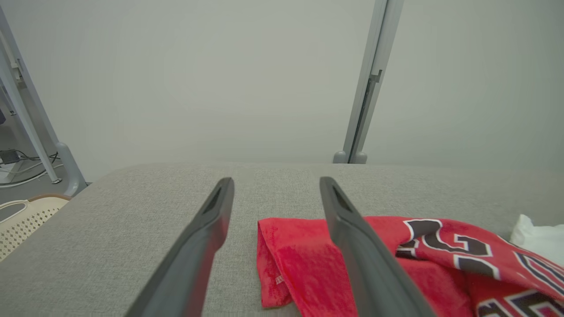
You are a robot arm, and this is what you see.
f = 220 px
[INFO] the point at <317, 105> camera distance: 668 mm
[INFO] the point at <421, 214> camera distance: 290 mm
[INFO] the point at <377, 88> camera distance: 640 mm
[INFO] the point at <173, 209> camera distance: 290 mm
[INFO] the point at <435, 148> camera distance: 746 mm
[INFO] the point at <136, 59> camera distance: 587 mm
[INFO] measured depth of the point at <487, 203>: 320 mm
